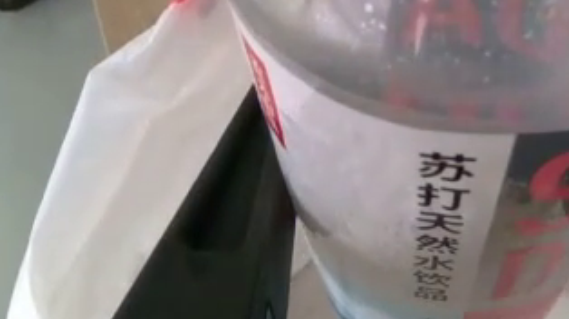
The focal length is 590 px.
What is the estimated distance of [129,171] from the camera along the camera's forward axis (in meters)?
0.202

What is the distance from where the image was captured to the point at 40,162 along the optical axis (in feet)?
4.425

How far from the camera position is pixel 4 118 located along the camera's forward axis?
144.3 centimetres

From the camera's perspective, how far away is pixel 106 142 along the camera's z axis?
20.1 cm

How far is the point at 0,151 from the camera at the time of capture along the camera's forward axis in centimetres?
139.5

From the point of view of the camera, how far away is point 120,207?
0.201 metres
